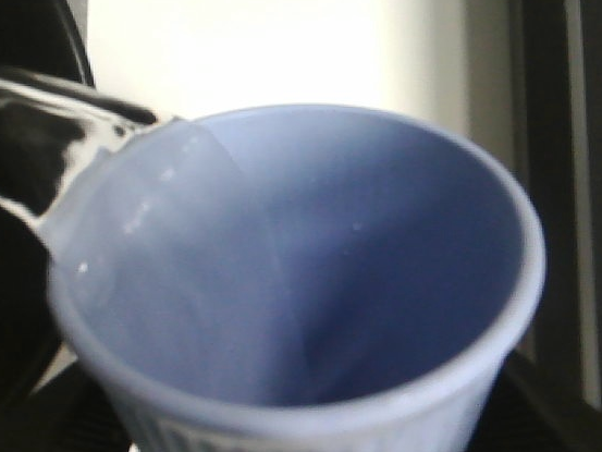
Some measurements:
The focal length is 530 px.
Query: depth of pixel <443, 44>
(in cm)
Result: 35.2 cm
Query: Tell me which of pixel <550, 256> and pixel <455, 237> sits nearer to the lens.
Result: pixel <455, 237>
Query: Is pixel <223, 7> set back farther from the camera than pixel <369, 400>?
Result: yes
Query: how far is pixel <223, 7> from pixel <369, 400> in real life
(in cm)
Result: 38.2 cm
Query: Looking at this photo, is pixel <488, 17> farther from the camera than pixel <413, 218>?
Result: yes
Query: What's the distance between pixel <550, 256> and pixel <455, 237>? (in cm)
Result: 19.3 cm
